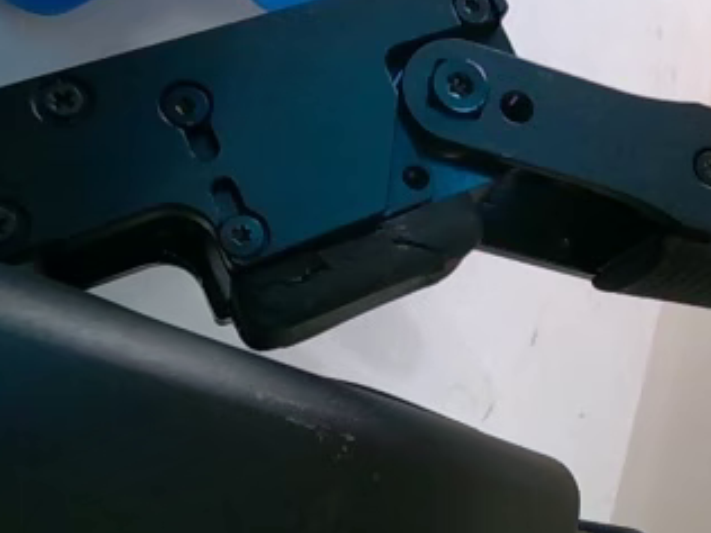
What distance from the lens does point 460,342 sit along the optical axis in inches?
15.15

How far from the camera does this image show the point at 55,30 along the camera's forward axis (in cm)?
20.7

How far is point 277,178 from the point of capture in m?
0.082

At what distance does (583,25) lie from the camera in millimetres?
454

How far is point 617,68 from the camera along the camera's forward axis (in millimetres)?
502

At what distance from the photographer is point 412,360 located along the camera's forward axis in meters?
0.355

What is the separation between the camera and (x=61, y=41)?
20.9 cm

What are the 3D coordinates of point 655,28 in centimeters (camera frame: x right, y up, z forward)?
(19.4, 15.5, 54.7)

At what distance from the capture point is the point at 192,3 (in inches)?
9.36

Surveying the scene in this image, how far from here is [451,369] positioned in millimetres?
380
